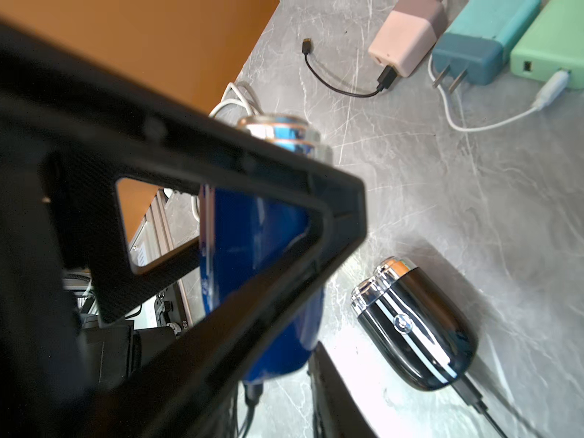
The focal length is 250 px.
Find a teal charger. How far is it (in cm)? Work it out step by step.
Location: (473, 49)
Endpoints: (455, 19), (508, 59)
Apparent size = √((508 − 455)² + (59 − 19)²) = 66 px
Real size ≈ 4.4 cm
Distance = focal length × real size ÷ apparent size = 250 × 4.4 ÷ 66 = 16.7 cm
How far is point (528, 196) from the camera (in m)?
0.151
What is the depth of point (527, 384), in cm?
13.7
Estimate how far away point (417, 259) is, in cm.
18.4
